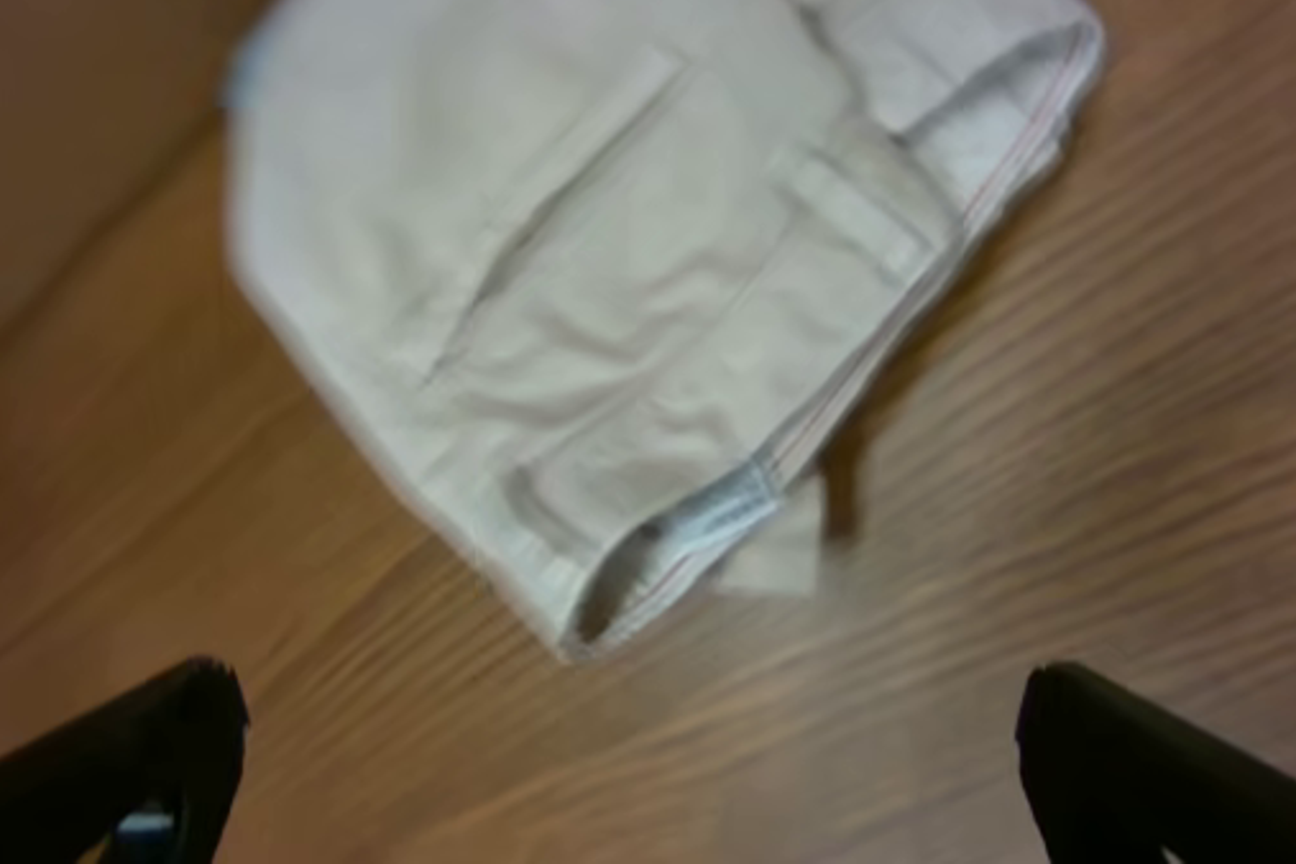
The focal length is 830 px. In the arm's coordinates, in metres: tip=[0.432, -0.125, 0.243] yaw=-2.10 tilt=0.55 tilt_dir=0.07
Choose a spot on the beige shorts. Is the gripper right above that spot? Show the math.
Beige shorts: pixel (622, 195)
Where the gripper would land: (822, 516)
Error right in the image ≈ -0.060 m
Error up in the image ≈ 0.105 m
Image right, in the arm's axes = (cos(yaw), sin(yaw)) = (cos(-2.10), sin(-2.10)) = (-0.505, -0.863)
Image up, in the arm's axes = (-sin(yaw), cos(yaw)) = (0.863, -0.505)
Move = error right * image right + error up * image up = -0.060 * (-0.505, -0.863) + 0.105 * (0.863, -0.505) = (0.121, -0.001) m
Target = tip + move = (0.432, -0.125) + (0.121, -0.001) = (0.553, -0.126) m
Distance to move = sqrt(0.121^2 + (-0.001)^2) = 0.121 m
Lined up (within 0.02 m)? 0.121 >= 0.02, so no
